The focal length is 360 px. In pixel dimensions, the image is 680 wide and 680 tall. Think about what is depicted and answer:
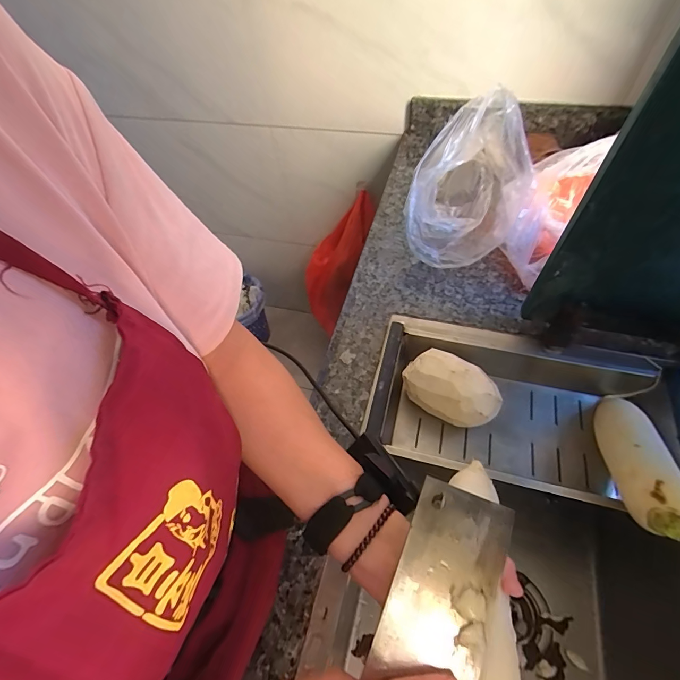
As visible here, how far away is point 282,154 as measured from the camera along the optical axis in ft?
3.350

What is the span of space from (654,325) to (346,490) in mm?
444

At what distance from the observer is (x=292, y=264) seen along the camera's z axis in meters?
1.383

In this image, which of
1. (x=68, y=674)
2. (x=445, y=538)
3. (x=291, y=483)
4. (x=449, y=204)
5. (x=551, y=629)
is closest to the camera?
(x=68, y=674)

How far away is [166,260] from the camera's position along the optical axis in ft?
0.753

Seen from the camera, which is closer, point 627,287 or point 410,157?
point 627,287

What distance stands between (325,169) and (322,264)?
26.1 cm

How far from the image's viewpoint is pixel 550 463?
49.4 centimetres

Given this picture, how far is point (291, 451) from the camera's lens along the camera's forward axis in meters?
0.279

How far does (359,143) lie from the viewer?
35.84 inches

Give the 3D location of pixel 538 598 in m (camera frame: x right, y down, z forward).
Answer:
(0.286, 0.373, 0.525)

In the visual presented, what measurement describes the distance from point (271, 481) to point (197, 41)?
3.371ft

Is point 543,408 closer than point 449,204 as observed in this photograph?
Yes

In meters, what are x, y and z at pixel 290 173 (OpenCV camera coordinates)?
(-0.144, -0.487, 1.068)

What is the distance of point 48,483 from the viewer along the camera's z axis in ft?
0.475

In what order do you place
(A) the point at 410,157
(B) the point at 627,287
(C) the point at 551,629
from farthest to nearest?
(A) the point at 410,157 > (C) the point at 551,629 > (B) the point at 627,287

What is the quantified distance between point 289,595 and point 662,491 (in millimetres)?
382

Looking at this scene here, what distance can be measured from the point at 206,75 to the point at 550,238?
892 mm

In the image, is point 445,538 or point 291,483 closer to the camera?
point 445,538

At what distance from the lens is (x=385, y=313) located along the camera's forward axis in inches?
22.77

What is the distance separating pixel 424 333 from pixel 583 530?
0.391m

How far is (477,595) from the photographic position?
23.8 cm

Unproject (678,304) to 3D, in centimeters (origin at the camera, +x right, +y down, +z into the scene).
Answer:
(39.8, -4.2, 42.8)
